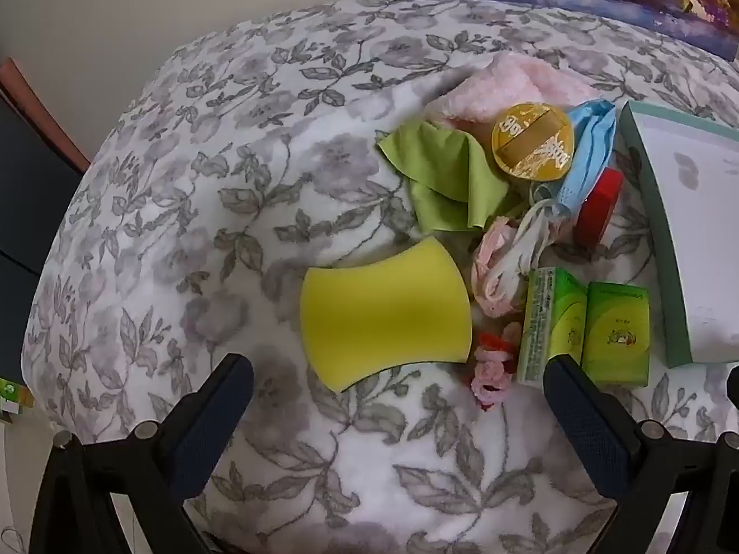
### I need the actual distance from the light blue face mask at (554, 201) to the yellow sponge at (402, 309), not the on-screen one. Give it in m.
~0.104 m

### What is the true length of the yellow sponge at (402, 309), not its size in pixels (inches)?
~3.8 in

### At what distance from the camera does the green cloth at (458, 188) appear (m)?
~0.230 m

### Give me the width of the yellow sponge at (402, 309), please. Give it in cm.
~6.1 cm

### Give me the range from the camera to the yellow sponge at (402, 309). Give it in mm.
~189 mm

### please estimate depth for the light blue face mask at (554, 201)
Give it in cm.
~17.2 cm

